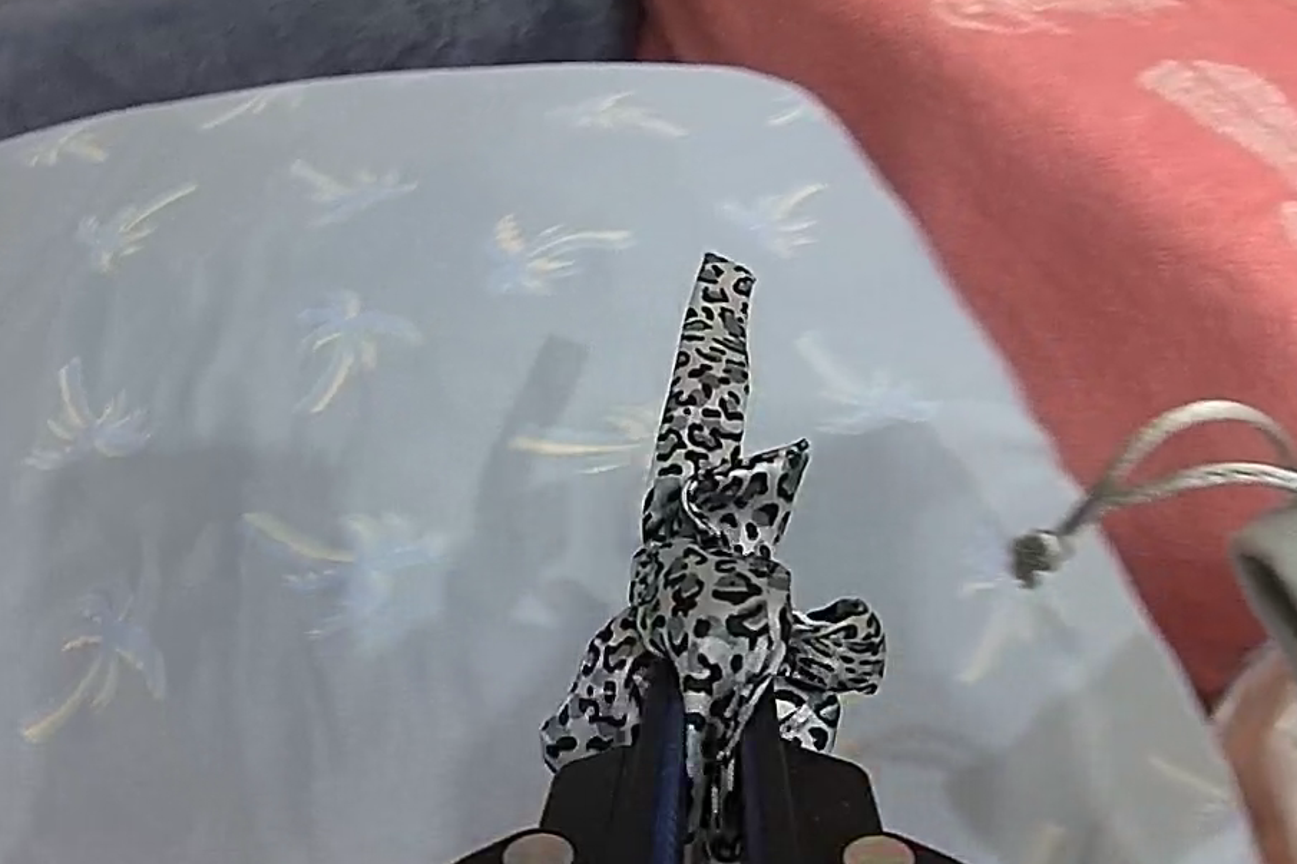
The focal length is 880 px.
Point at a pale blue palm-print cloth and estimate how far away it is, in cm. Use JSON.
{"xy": [98, 538], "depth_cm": 20.0}
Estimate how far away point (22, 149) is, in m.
0.28
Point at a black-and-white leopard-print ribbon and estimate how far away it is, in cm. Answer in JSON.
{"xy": [711, 609], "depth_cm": 12.1}
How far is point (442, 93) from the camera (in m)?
0.35
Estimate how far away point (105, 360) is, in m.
0.23
